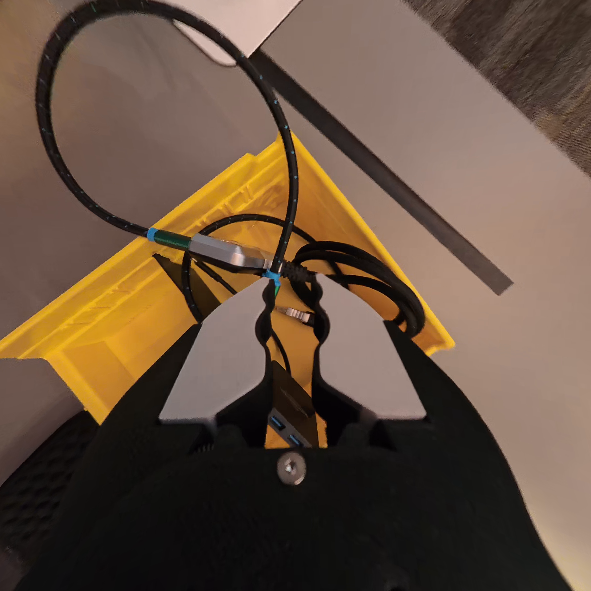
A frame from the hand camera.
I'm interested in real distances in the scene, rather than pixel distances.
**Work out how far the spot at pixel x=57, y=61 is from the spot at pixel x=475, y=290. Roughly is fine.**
About 41 centimetres

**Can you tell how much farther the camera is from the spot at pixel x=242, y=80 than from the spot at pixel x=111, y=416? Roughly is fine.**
About 22 centimetres

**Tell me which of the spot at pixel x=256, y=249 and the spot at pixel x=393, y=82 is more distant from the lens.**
The spot at pixel x=393, y=82

